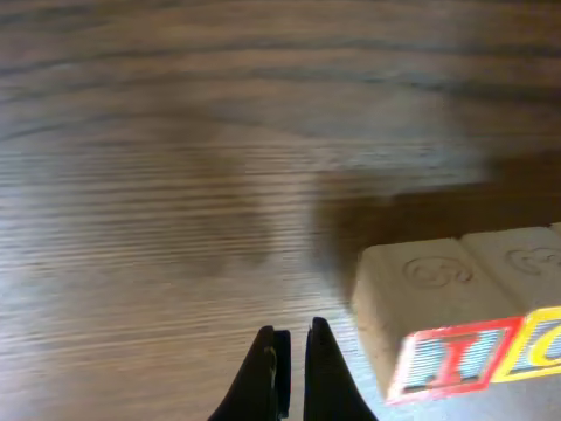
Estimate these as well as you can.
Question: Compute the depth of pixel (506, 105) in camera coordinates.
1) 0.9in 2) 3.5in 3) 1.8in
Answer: 2)

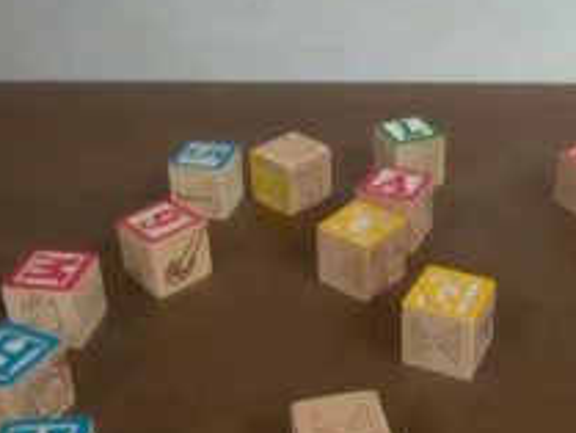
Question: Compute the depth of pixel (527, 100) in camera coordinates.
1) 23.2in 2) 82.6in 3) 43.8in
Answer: 1)

